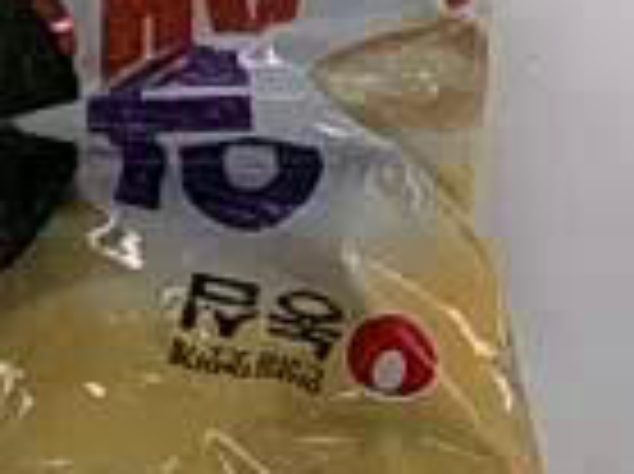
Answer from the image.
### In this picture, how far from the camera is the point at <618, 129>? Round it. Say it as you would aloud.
thirty-seven centimetres

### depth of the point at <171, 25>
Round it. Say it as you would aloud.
twenty-seven centimetres

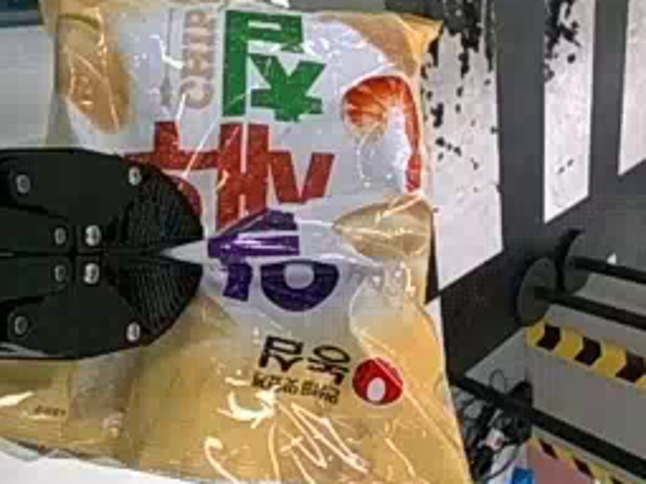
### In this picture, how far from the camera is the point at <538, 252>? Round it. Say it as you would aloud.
two hundred forty centimetres

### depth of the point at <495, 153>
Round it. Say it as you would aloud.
two hundred four centimetres

